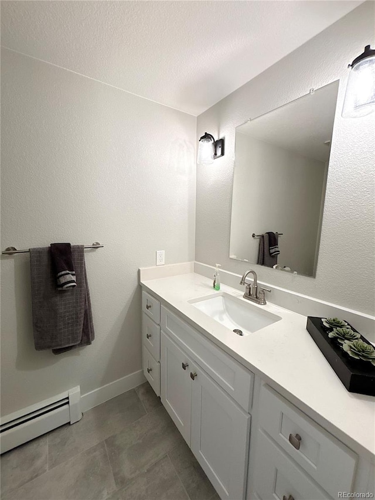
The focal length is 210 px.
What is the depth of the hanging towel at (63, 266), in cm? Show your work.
Edges: (59, 243), (66, 290)
Actual size: about 27.7 cm
Apparent size = sqrt((66 - 59)^2 + (290 - 243)^2) = 48 px
Depth = focal length * actual size / apparent size = 210 * 27.7 / 48 = 121.2 cm
